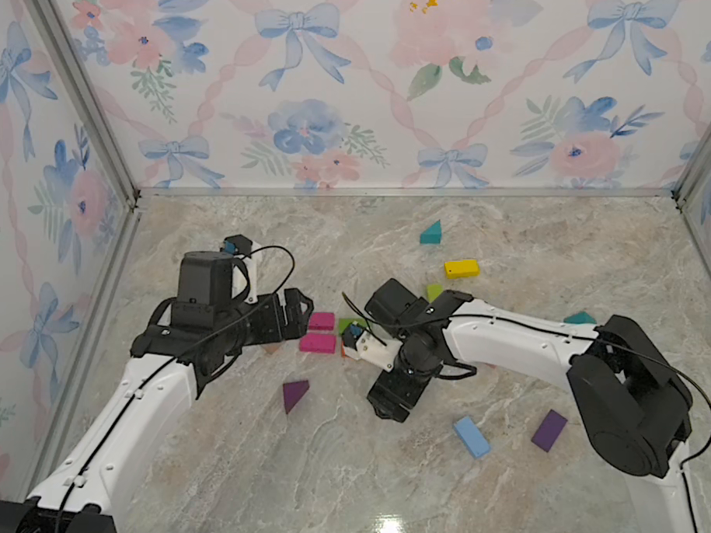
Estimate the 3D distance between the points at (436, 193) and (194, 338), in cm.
76.3
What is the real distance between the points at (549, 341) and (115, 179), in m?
0.976
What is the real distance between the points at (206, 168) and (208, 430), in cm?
56.6
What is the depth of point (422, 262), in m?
1.123
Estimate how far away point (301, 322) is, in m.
0.767
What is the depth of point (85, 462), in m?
0.459
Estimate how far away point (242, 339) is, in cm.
72.5
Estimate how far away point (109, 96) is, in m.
1.088
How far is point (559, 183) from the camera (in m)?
1.268
